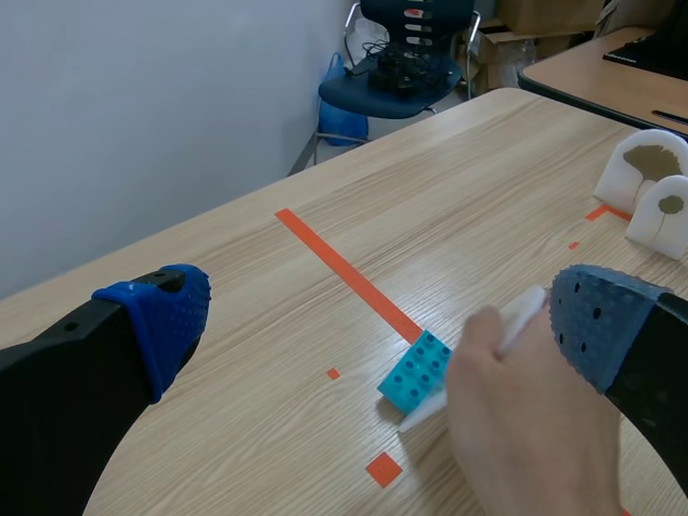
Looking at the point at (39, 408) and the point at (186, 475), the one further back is the point at (186, 475).
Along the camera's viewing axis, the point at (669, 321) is 7.5 cm out.
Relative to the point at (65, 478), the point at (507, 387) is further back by 15.1 cm.
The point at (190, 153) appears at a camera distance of 109.9 cm.
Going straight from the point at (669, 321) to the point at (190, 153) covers 115.4 cm.
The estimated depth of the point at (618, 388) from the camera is 8.8 cm.
